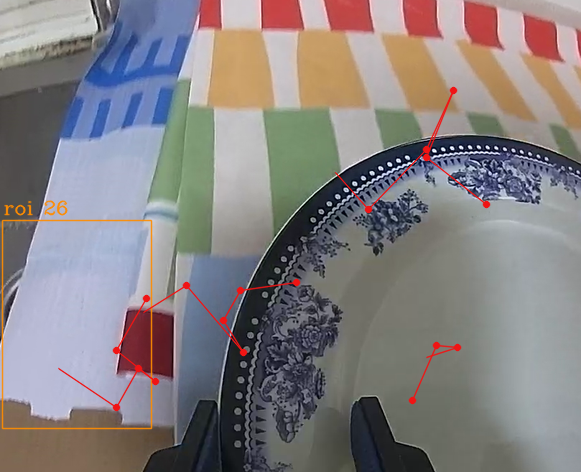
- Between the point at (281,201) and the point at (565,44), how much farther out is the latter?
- approx. 13.9cm
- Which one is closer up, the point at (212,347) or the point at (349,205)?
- the point at (349,205)
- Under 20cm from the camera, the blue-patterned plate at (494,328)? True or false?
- true
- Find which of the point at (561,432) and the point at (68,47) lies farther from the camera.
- the point at (68,47)
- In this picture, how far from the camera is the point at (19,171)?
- approx. 41.8cm
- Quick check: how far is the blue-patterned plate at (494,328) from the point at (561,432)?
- approx. 4.6cm
